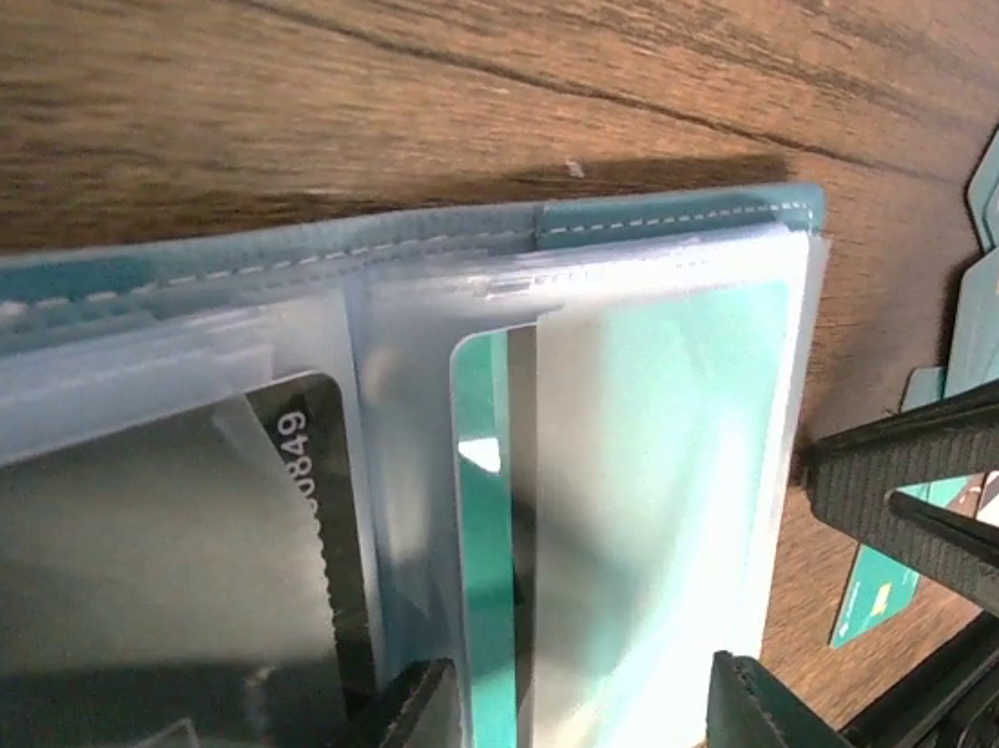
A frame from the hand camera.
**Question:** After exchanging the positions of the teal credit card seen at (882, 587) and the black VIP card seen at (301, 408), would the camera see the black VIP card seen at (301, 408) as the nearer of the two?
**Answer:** no

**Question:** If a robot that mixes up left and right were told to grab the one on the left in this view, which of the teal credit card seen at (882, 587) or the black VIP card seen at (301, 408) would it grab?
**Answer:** the teal credit card

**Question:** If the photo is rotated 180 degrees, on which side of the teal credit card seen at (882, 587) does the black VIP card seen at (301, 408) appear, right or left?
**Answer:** right

